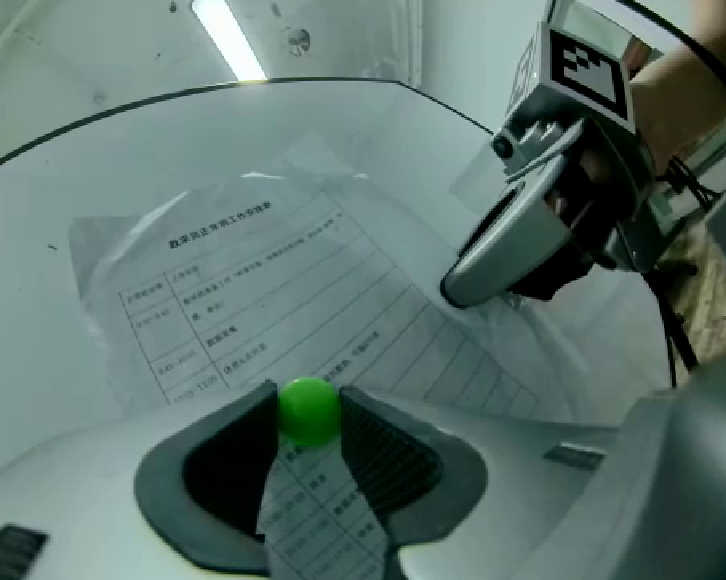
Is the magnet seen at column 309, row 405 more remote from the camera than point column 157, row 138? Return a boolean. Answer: false
